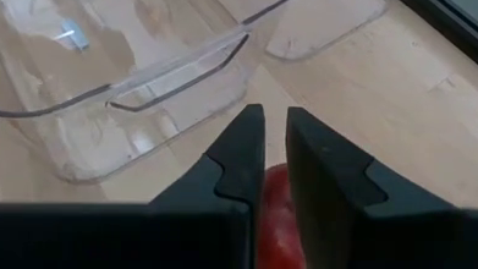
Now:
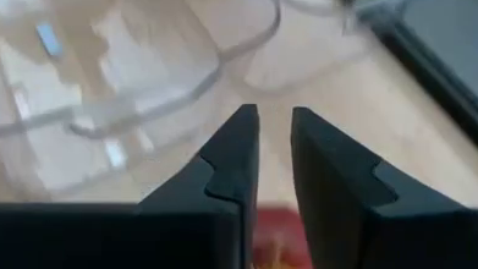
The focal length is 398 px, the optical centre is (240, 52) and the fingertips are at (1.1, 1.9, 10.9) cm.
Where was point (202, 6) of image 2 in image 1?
out of view
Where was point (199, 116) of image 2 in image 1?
[231, 84]
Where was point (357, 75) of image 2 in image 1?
[379, 31]
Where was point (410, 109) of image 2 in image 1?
[438, 61]
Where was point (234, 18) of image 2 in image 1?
out of view
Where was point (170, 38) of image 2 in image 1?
[189, 17]
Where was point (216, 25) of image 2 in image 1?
out of view
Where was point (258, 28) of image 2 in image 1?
out of view
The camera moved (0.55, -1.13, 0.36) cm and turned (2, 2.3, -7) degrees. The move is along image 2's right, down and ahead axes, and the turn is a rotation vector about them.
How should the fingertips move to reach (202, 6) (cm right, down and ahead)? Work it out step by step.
In image 1: out of view, so can't triangulate
Estimated depth ≈ 35.4 cm
Right of the camera = (x − centre x) × depth / focal length = (202 − 240) × 35.4 / 398 = -3.4 cm
Down from the camera = (y − centre y) × depth / focal length = (6 − 52) × 35.4 / 398 = -4.1 cm
Offset = (right, down, depth) − fingertips = (-3.4, -4.1, 35.4) − (1.1, 1.9, 10.9) = (-4.5, -6.0, 24.5) cm
Between the fingers? no
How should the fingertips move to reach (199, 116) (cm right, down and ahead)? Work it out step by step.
In image 1: (231, 84)
Lens distortion: small, but there's too little parallax to triangulate reliably
Estimated depth ≈ 28.7 cm
Right of the camera = (x − centre x) × depth / focal length = (199 − 240) × 28.7 / 398 = -3.0 cm
Down from the camera = (y − centre y) × depth / focal length = (116 − 52) × 28.7 / 398 = 4.6 cm
Offset = (right, down, depth) − fingertips = (-3.0, 4.6, 28.7) − (1.1, 1.9, 10.9) = (-4.1, 2.7, 17.8) cm
Between the fingers? no
